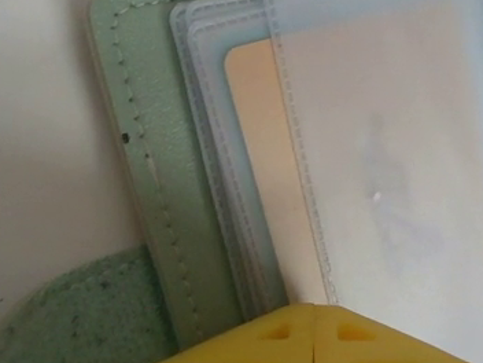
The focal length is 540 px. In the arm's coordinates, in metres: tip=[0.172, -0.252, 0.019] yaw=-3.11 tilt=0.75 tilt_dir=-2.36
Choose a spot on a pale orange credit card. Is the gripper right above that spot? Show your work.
Pale orange credit card: at (257, 158)
Going straight down, the gripper lands at: (280, 315)
Error right in the picture ≈ -0.010 m
Error up in the picture ≈ 0.030 m
Picture right, in the arm's axes = (cos(yaw), sin(yaw)) = (cos(-3.11), sin(-3.11)) = (-1.000, -0.032)
Picture up, in the arm's axes = (-sin(yaw), cos(yaw)) = (0.032, -1.000)
Move = error right · picture right + error up · picture up = -0.010 · (-1.000, -0.032) + 0.030 · (0.032, -1.000) = (0.011, -0.030) m
Target = tip + move = (0.172, -0.252) + (0.011, -0.030) = (0.183, -0.282) m
Length of the move = √(0.011² + (-0.030)²) = 0.032 m
Lined up (within 0.02 m)? 0.032 ≥ 0.02, so no
